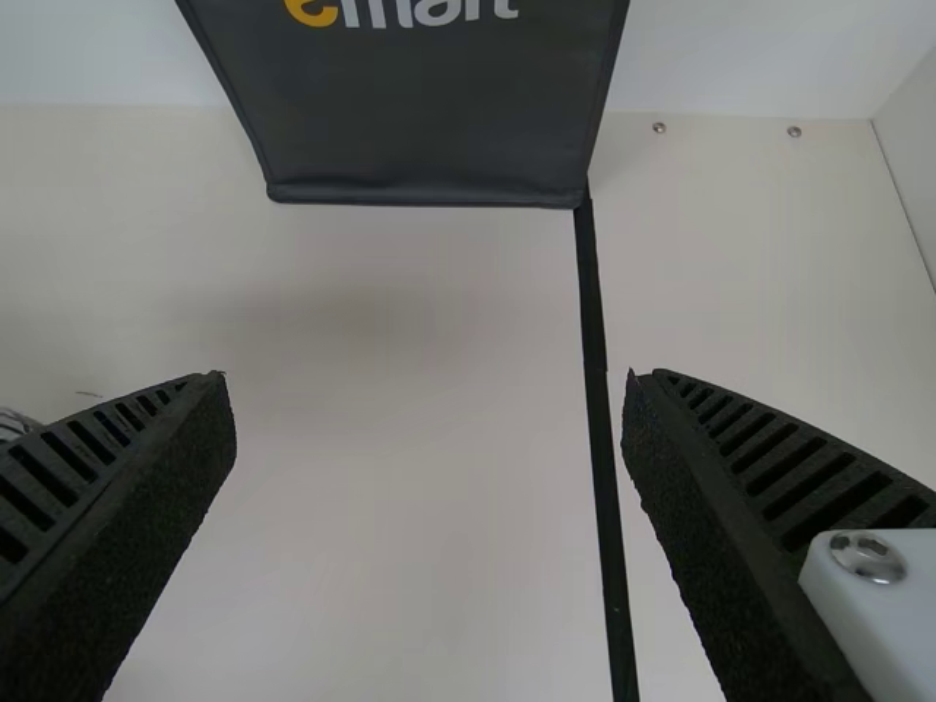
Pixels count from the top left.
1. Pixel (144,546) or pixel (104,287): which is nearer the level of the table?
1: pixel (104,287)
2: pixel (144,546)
1
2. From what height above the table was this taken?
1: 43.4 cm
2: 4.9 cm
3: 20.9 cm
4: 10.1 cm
1
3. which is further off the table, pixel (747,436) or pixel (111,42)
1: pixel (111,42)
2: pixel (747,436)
2
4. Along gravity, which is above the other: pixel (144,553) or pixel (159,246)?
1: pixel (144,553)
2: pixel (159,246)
1
